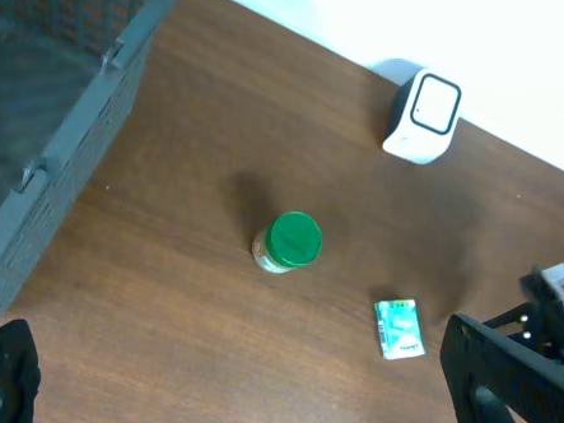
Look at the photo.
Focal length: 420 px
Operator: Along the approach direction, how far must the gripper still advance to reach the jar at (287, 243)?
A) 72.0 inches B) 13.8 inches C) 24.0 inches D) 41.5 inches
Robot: B)
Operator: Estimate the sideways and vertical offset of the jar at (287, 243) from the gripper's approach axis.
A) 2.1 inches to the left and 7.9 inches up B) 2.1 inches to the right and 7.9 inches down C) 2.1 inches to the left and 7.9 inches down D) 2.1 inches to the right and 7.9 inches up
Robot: B)
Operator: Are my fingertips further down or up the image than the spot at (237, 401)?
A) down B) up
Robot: B)
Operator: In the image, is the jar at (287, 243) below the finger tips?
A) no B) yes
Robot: A)
